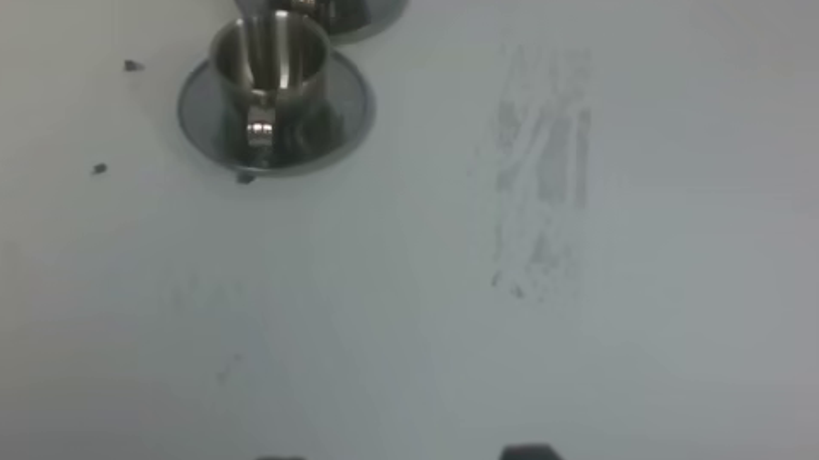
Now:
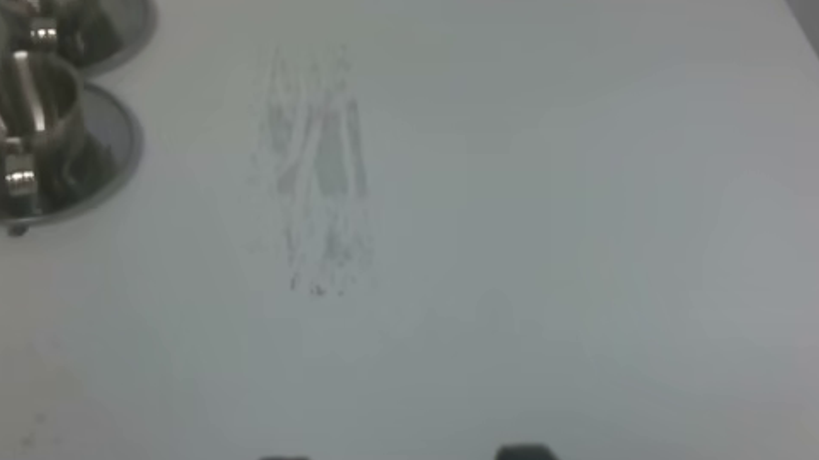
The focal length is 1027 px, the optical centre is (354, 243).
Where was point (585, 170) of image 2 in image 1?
out of view
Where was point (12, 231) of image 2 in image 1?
[241, 178]
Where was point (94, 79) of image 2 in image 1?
[340, 48]
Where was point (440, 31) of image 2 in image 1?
[691, 56]
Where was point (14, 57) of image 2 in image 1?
[275, 15]
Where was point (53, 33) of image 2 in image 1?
out of view
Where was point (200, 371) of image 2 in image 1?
[391, 345]
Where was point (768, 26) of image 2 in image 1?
out of view
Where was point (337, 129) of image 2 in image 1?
[566, 136]
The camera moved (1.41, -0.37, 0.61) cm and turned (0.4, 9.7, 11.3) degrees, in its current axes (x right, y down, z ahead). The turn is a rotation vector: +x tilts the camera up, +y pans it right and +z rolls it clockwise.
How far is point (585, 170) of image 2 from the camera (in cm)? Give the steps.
In image 1: out of view, so can't triangulate
Depth ~ 49.3 cm
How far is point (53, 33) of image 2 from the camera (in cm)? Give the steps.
In image 1: out of view, so can't triangulate
Depth ~ 51.1 cm
